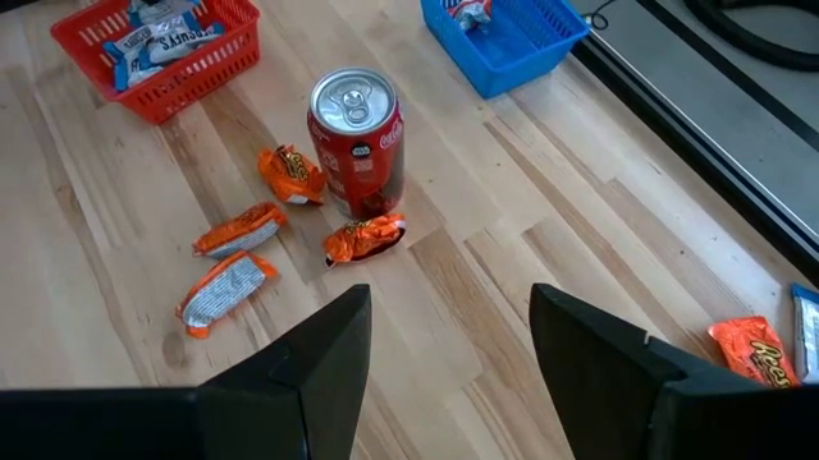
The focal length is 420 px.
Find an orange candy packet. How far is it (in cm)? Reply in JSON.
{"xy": [294, 178], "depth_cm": 35.1}
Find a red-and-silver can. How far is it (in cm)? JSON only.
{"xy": [353, 115], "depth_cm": 26.3}
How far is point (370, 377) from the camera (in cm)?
31.8
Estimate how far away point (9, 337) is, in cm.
32.0
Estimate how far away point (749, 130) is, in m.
1.481
